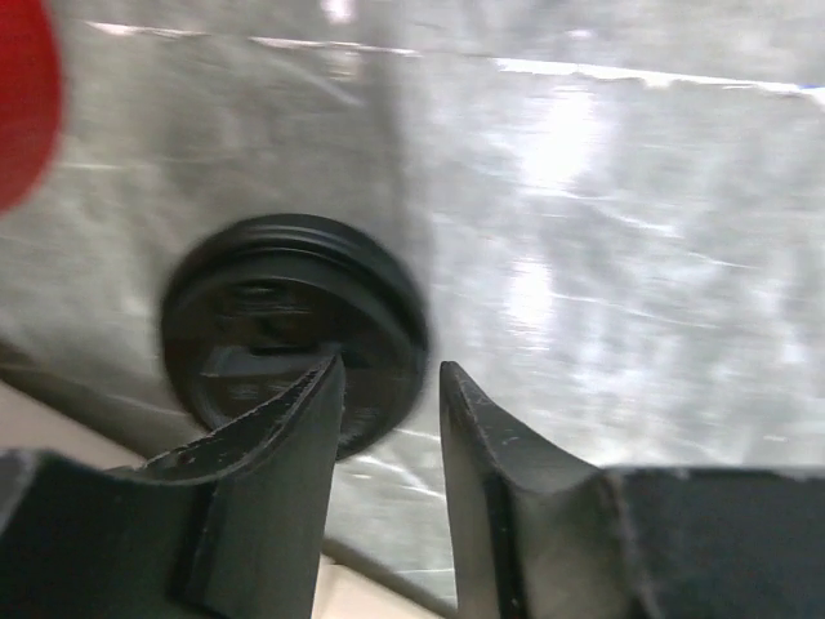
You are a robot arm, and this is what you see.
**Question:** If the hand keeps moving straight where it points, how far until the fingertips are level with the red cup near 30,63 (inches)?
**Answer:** 1.5in

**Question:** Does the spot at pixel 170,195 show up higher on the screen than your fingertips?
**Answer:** yep

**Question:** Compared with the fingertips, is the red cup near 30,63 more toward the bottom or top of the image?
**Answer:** top

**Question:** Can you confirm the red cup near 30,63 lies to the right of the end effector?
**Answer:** nope

